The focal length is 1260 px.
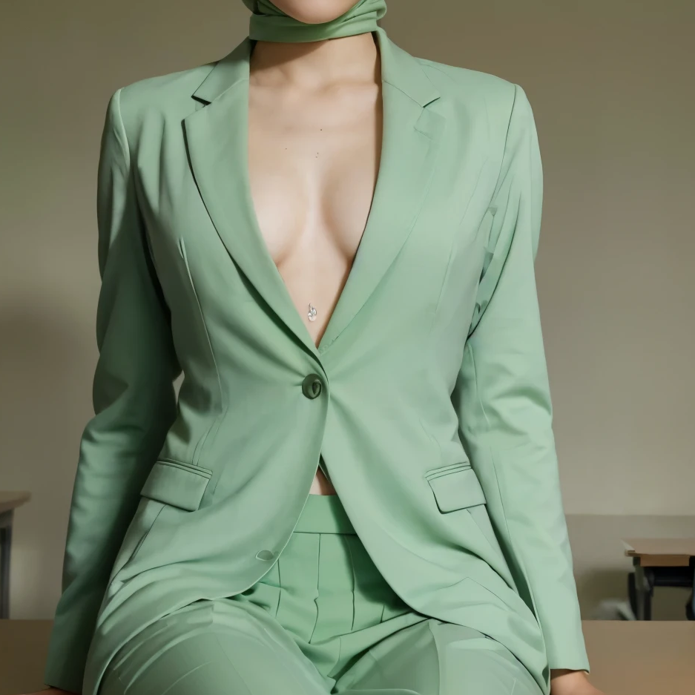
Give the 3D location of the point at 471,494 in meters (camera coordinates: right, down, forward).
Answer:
(0.13, 0.15, 1.33)

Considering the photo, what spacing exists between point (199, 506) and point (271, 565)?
95 millimetres

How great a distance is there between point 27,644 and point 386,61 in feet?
3.04

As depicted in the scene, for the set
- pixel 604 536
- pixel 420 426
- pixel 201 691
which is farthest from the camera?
pixel 604 536

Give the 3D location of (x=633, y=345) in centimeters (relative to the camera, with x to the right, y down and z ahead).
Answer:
(102, -1, 451)

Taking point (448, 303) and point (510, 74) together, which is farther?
point (510, 74)

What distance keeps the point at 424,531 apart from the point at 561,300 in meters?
3.32

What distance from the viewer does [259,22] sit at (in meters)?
1.44

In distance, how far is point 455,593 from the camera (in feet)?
4.21

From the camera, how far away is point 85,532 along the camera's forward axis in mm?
1421

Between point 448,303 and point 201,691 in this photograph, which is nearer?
point 201,691

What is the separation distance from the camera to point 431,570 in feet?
4.20

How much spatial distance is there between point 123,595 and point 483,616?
36cm

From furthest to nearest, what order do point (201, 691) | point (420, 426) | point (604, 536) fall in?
1. point (604, 536)
2. point (420, 426)
3. point (201, 691)

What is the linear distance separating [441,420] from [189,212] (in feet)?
1.13

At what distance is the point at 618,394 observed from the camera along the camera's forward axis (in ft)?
14.8

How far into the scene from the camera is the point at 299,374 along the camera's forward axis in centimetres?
127

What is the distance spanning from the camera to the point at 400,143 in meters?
1.35

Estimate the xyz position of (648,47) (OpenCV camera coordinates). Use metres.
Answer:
(1.10, -1.09, 4.53)

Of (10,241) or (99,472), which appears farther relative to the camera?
(10,241)

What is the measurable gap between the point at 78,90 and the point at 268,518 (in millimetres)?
3581

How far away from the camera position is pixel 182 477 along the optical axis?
51.4 inches

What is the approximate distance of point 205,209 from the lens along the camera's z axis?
1327 mm
